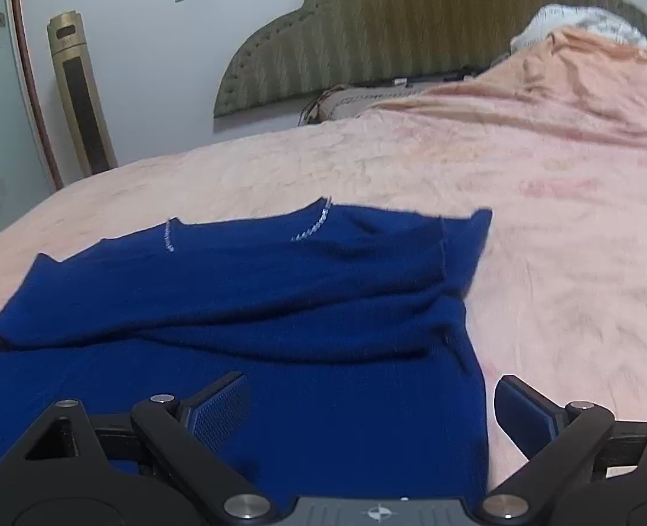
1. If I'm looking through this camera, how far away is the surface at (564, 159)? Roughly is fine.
I'd estimate 42 cm.
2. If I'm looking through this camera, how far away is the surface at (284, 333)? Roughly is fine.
I'd estimate 26 cm.
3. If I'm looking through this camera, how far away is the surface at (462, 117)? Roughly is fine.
I'd estimate 64 cm.
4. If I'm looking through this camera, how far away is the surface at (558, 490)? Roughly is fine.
I'd estimate 6 cm.
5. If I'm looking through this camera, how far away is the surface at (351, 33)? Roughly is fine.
I'd estimate 149 cm.
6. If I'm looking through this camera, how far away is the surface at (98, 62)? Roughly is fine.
I'd estimate 145 cm.
